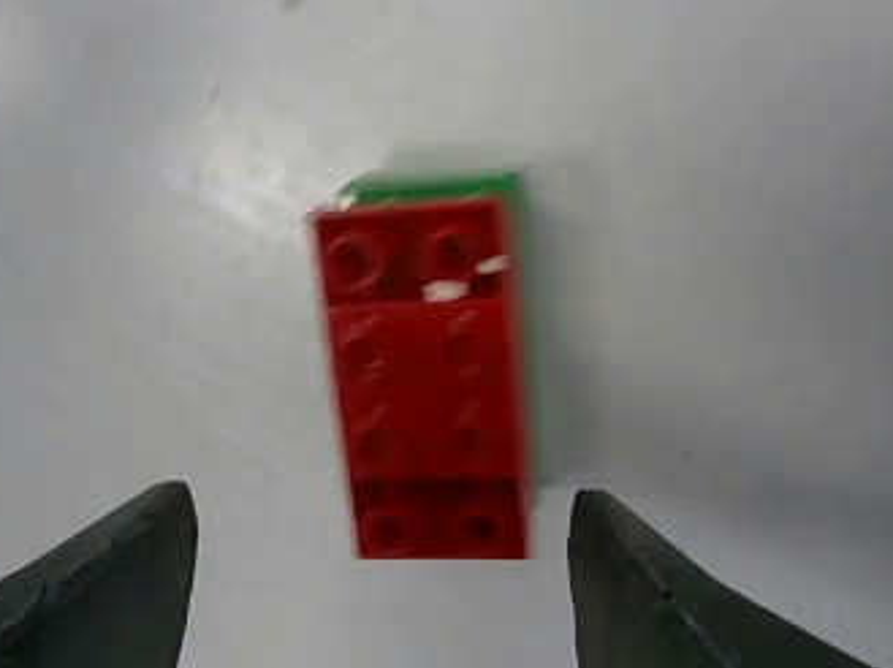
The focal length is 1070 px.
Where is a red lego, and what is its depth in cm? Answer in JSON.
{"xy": [422, 297], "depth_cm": 18.1}
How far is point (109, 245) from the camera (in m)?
0.22
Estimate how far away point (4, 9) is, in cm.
20.7
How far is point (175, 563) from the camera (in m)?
0.14
